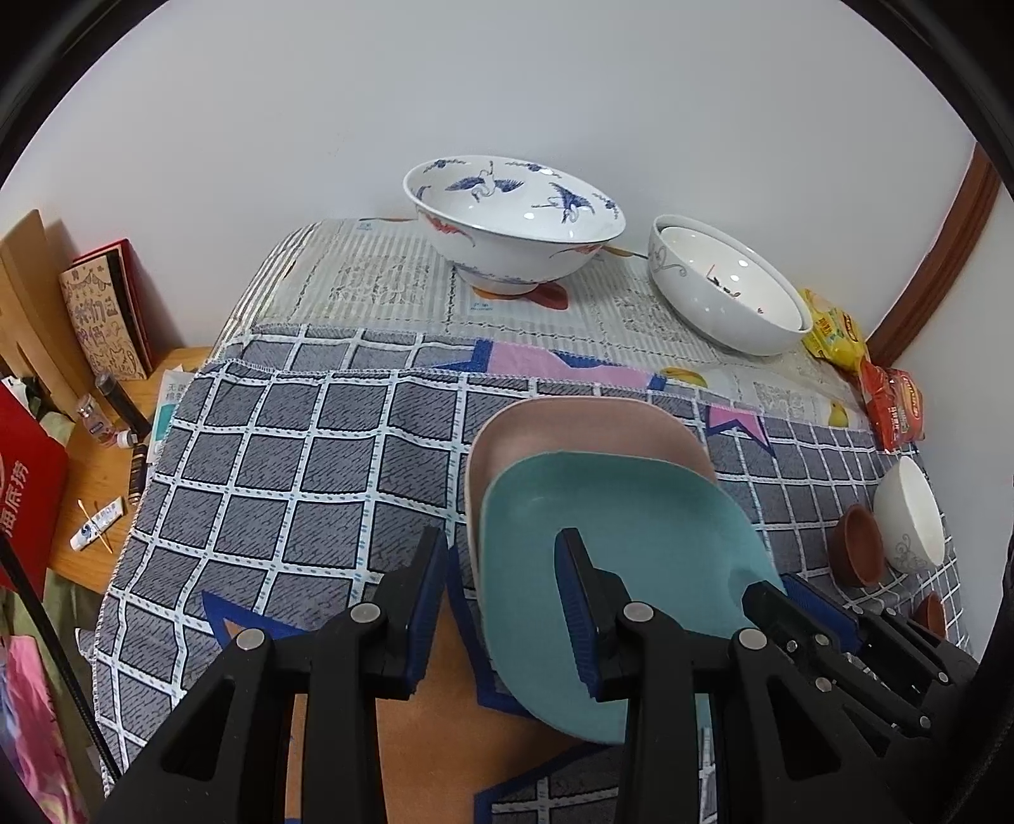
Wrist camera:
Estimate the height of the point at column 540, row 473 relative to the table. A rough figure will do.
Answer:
22 mm.
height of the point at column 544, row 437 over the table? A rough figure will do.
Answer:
18 mm.
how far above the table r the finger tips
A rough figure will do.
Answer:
52 mm.
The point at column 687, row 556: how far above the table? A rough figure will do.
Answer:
23 mm.
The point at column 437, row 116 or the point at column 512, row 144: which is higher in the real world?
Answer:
The point at column 437, row 116.
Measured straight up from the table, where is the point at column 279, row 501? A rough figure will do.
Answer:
0 mm.
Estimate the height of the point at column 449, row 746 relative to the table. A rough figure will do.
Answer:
0 mm.
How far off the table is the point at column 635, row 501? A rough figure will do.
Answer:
18 mm.
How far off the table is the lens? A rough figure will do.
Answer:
177 mm.
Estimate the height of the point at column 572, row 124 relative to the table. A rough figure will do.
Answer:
138 mm.
